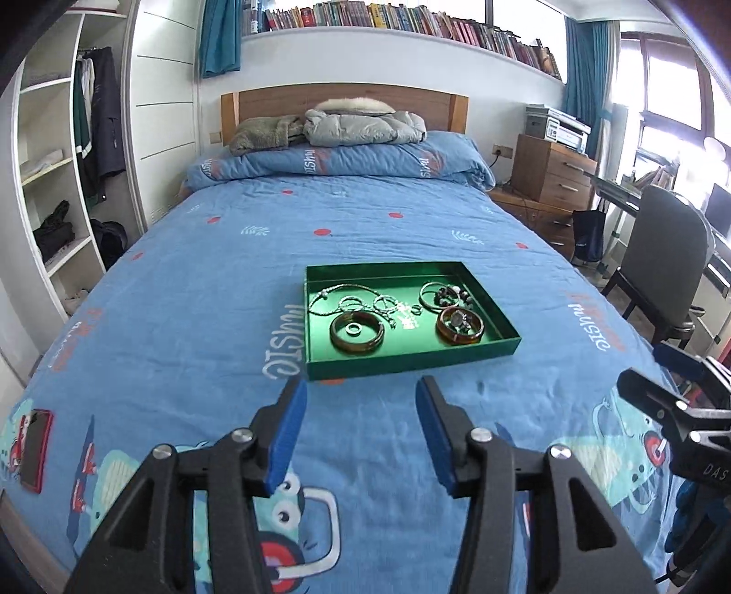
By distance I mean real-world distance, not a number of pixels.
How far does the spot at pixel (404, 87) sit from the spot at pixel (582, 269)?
184.2 cm

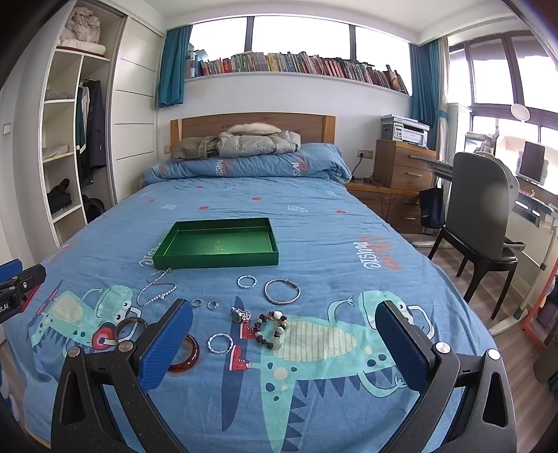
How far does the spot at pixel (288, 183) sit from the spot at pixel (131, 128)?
149.6 cm

